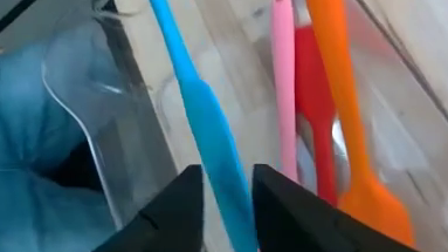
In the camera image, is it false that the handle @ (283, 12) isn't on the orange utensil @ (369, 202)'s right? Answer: No.
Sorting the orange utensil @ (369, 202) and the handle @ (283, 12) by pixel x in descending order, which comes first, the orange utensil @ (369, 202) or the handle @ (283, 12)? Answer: The orange utensil.
